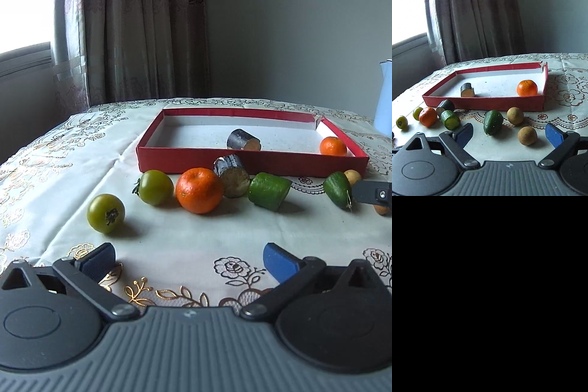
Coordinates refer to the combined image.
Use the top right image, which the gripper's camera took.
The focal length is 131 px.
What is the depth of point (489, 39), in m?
1.017
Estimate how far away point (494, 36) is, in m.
1.030
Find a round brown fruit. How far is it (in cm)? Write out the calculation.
Location: (527, 135)
Opposite edges: (518, 140), (536, 131)
Apparent span = sqrt((536 - 518)**2 + (140 - 131)**2) = 20 px
Physical span ~ 2.6 cm
Depth = focal length * physical span / apparent span = 131 * 2.6 / 20 = 17.0 cm
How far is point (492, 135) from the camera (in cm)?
20.1
